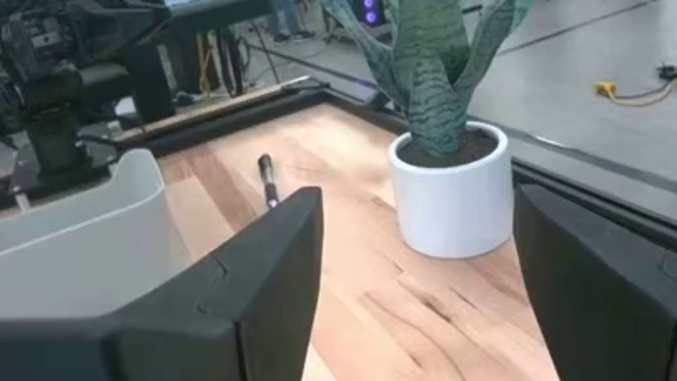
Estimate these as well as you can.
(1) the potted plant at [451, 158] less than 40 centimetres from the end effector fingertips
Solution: Yes.
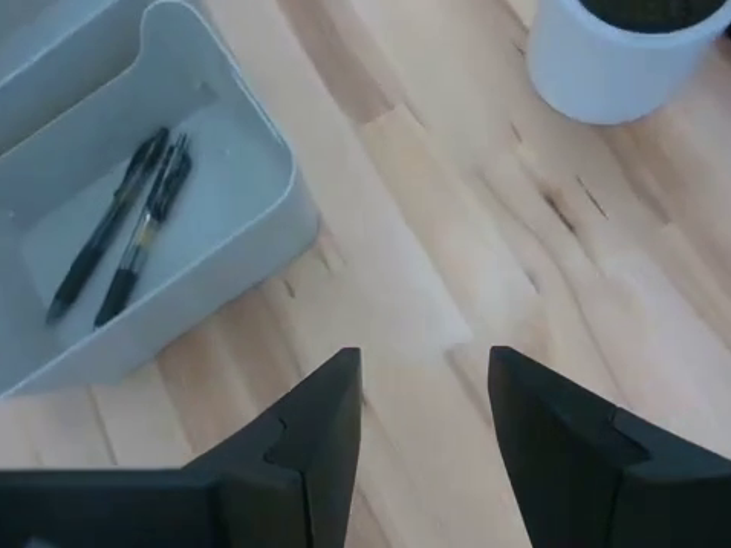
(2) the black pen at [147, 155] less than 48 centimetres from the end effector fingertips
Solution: Yes.
